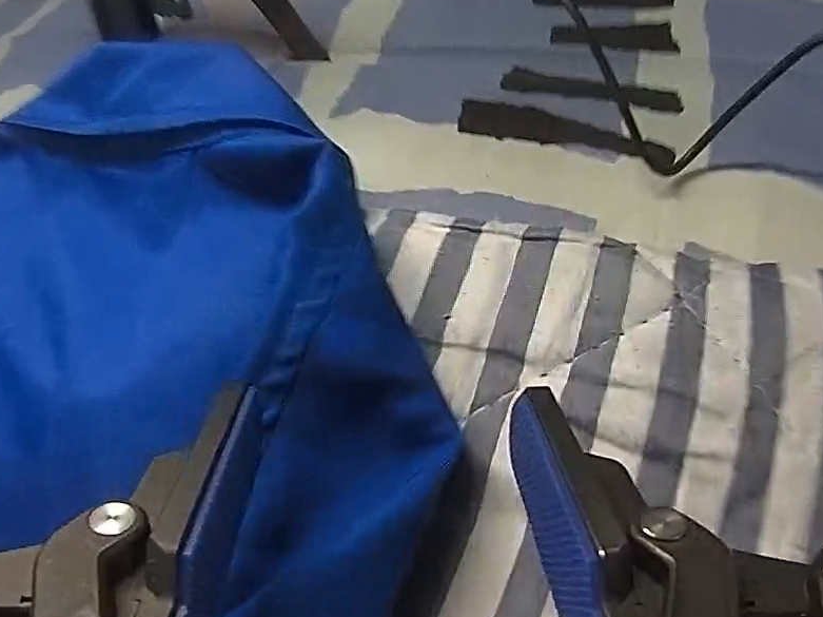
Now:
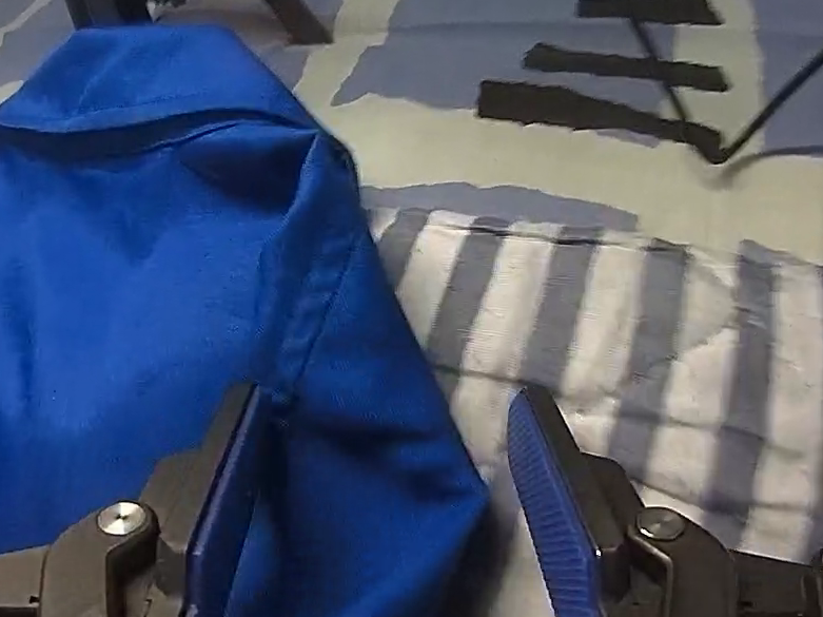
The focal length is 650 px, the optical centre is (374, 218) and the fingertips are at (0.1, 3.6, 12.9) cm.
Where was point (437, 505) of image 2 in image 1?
[421, 449]
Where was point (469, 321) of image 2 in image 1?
[449, 302]
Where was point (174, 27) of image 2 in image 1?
[191, 44]
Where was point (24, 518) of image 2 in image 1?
[55, 475]
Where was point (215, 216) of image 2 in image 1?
[231, 211]
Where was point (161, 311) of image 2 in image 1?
[183, 293]
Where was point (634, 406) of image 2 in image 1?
[587, 371]
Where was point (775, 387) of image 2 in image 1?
[705, 359]
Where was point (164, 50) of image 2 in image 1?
[185, 64]
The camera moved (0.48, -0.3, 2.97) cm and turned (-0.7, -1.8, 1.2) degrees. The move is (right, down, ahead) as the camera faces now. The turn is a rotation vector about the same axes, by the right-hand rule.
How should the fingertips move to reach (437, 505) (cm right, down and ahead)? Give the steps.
In image 1: (421, 449)
Lens distortion: too large to triangulate
Depth by eye: about 11.5 cm
Right of the camera: about 1.2 cm
Down from the camera: about 5.5 cm
Offset = (right, down, depth) - fingertips = (1.2, 5.5, 11.5) - (0.1, 3.6, 12.9) = (1.1, 1.9, -1.4) cm
If I closed now, would that point be between the fingertips? maybe
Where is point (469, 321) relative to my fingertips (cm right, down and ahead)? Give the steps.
In image 1: (449, 302)
Lens distortion: small
With the camera's turn undone = (449, 302) rotated by (0.7, 1.8, -1.2) degrees = (471, 292)
Shift in y = 292 - 321 = -29 px
Pixels from centre = 292 - 218 = 74 px
Depth = (focal length * move down - pixels from centre * move ahead) / shift = (650 * (-0.3) - 74 * 2.97) / (-29) = (-195 - 219.78) / (-29) = -414.78 / (-29) = 14.3 cm
Right of the camera = (x - centre x) * depth / focal length = (469 - 374) * 14.3 / 650 = 2.1 cm
Down from the camera = (y - centre y) * depth / focal length = (321 - 218) * 14.3 / 650 = 2.3 cm
Offset = (right, down, depth) - fingertips = (2.1, 2.3, 14.3) - (0.1, 3.6, 12.9) = (2.0, -1.3, 1.4) cm
If I closed now, would that point be between the fingertips? no
